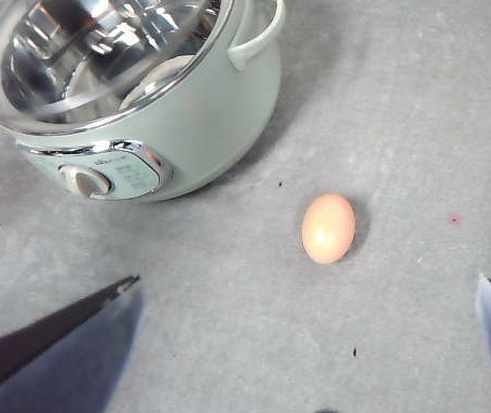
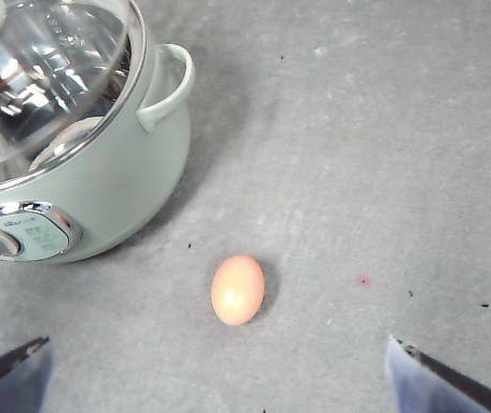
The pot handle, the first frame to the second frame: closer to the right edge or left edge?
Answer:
Left edge.
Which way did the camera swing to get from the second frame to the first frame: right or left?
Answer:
Left.
